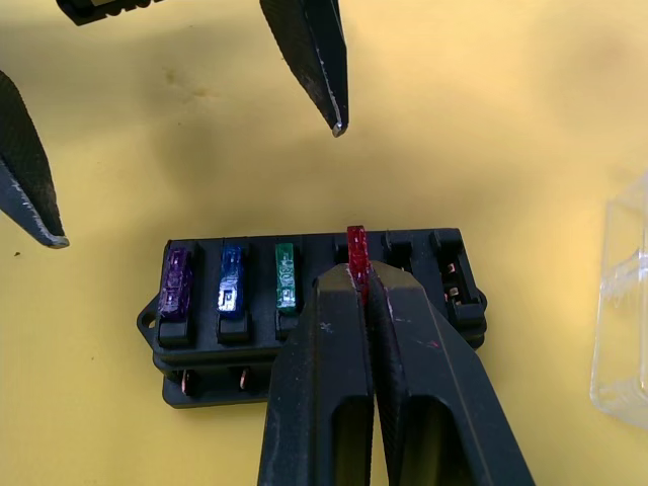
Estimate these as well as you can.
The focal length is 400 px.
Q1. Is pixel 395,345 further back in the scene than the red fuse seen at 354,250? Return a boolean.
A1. false

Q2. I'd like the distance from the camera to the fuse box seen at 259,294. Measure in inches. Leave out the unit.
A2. 4.4

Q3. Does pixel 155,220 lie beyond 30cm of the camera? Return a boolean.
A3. false

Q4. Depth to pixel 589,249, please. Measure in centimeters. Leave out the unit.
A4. 15.2

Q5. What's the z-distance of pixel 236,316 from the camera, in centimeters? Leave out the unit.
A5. 10.5

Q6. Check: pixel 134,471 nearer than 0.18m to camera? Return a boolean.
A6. true

